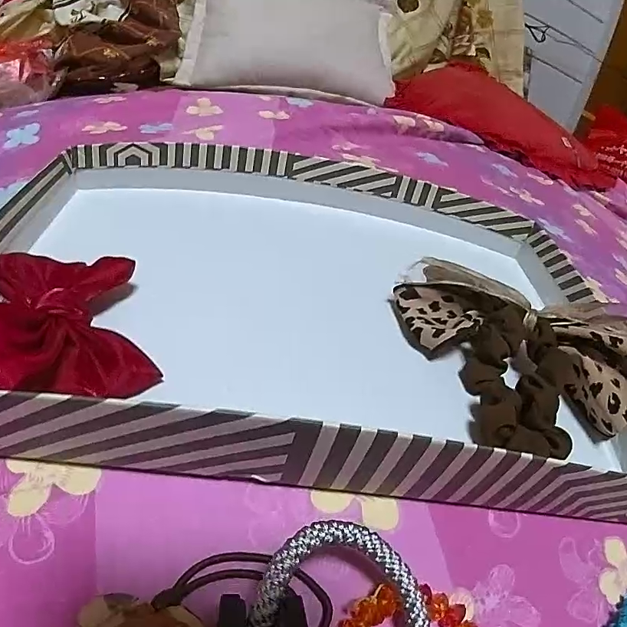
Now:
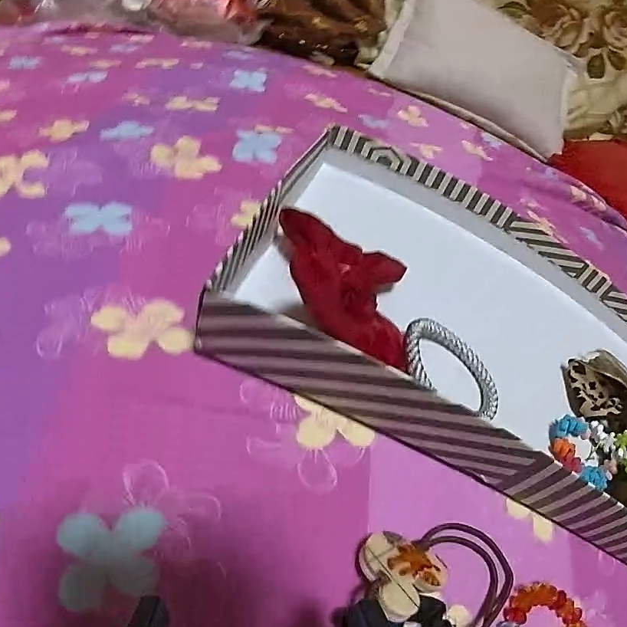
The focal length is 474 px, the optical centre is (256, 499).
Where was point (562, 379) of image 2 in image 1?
[393, 315]
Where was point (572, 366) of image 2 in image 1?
[399, 294]
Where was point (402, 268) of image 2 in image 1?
[129, 265]
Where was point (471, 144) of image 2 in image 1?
[272, 112]
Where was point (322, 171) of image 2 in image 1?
[75, 199]
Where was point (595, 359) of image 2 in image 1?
[425, 272]
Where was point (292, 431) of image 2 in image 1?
[3, 503]
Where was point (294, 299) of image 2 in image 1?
hidden
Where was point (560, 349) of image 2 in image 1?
[384, 281]
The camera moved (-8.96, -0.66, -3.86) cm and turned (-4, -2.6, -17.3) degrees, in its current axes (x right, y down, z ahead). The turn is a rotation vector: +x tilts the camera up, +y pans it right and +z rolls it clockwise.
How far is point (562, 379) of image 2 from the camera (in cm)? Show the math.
In image 1: (393, 315)
Lens distortion: too large to triangulate
Depth by eye ≈ 24.6 cm
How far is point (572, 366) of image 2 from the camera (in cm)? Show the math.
In image 1: (399, 294)
Lens distortion: too large to triangulate
Depth by eye ≈ 24.2 cm
